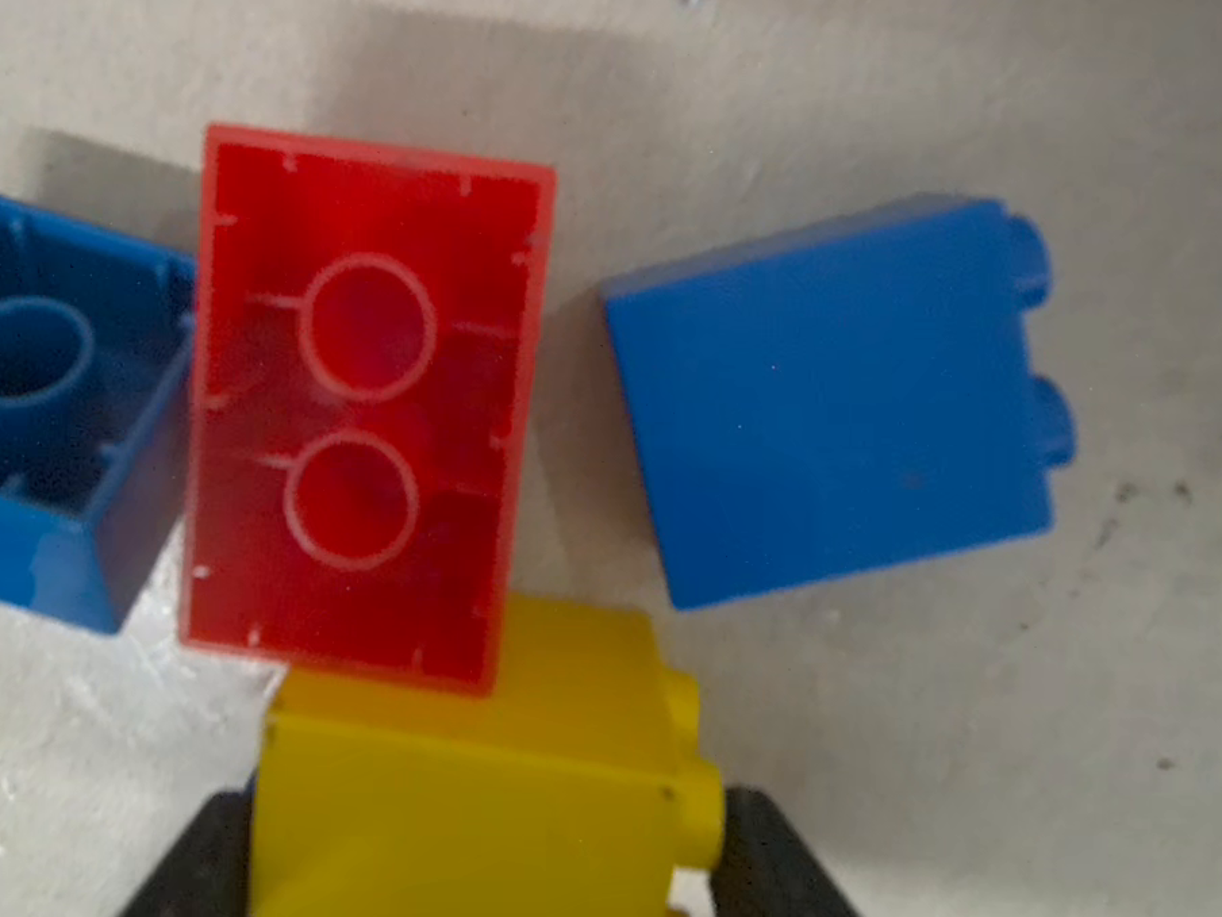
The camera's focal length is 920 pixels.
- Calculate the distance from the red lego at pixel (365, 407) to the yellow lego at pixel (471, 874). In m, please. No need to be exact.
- approx. 0.04 metres
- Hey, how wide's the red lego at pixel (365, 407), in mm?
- approx. 31 millimetres
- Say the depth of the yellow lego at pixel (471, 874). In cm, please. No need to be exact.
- approx. 8 centimetres
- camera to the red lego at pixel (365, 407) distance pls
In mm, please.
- approx. 89 millimetres
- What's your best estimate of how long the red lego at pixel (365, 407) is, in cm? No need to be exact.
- approx. 5 centimetres
